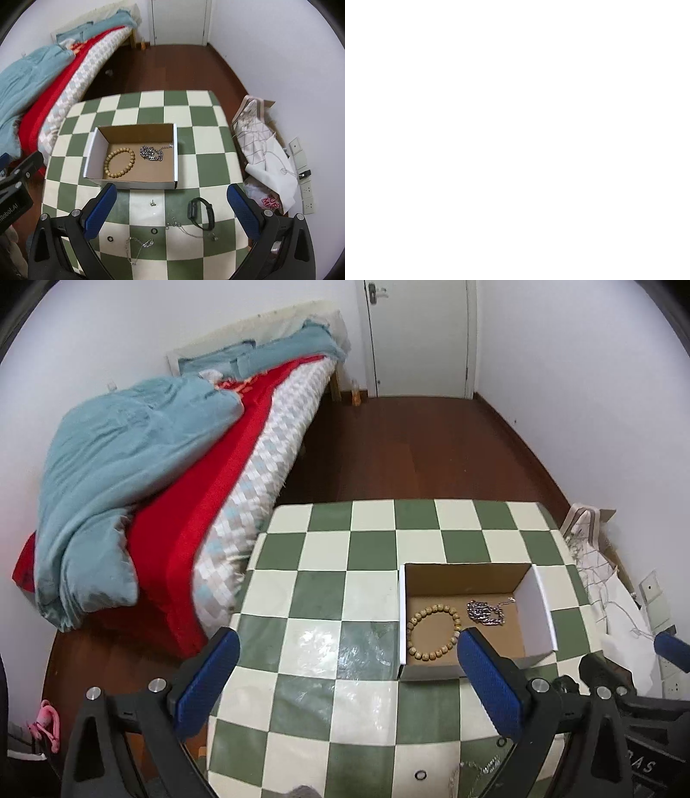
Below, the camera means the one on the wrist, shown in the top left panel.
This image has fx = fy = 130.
Let me know the depth of the open cardboard box located at (175,155). Report lengths in centimeters.
Approximately 23.2 cm.
From where this photo was taken, how far away is the green-and-white checkered table located at (207,137) (centimeters)?
Approximately 33.3 cm.
Between the black watch located at (201,213) and the spot at pixel (161,176), how much farther out is the latter (centimeters)?
Approximately 3.9 cm.
